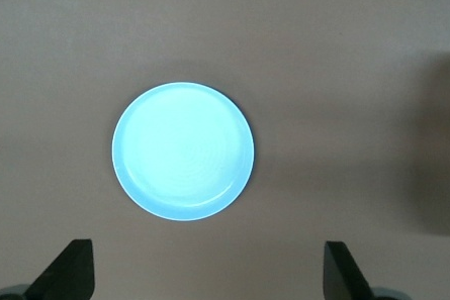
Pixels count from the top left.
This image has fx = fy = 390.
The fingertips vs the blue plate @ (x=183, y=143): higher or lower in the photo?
lower
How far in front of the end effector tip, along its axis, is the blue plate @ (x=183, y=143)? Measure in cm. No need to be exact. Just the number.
37
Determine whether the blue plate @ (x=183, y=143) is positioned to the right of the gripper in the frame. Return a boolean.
false
